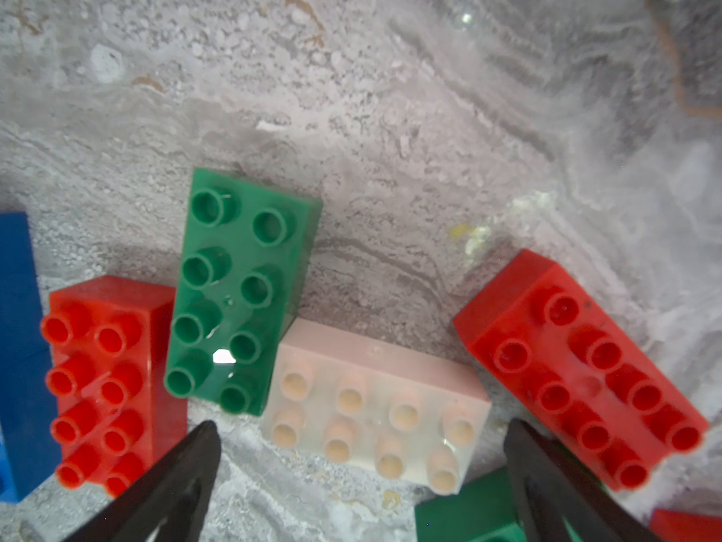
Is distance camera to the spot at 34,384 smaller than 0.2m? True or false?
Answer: true
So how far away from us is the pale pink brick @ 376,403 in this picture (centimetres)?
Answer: 8.9cm
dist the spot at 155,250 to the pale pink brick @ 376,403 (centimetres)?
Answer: 8.8cm
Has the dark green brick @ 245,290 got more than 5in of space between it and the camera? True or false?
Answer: false
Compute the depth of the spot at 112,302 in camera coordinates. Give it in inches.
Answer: 3.6in
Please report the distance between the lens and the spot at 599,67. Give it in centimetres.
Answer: 8.3cm
